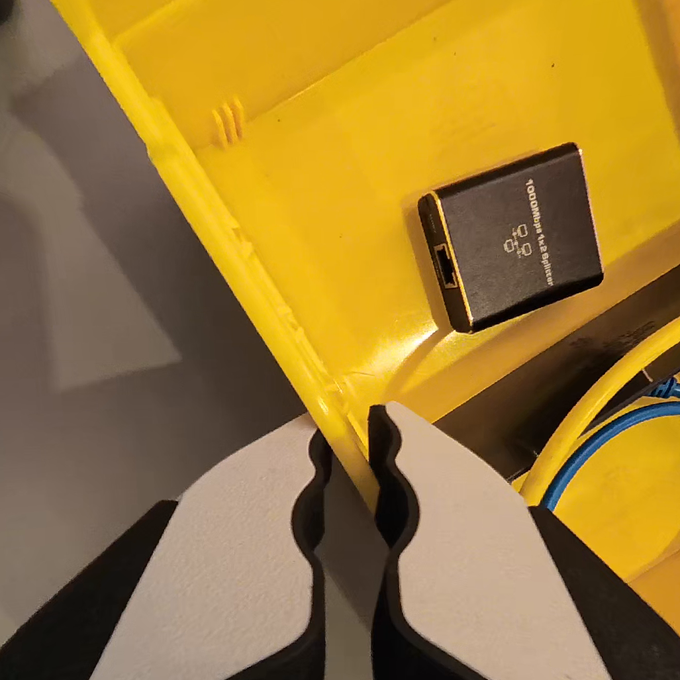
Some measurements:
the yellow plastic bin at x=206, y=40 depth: 144 millimetres.
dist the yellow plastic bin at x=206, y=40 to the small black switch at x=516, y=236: 113 millimetres.
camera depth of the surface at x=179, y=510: 89 millimetres.
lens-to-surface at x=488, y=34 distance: 210 millimetres.
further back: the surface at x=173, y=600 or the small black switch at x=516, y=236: The small black switch at x=516, y=236.
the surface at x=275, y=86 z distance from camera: 187 millimetres.
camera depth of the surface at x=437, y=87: 208 millimetres.
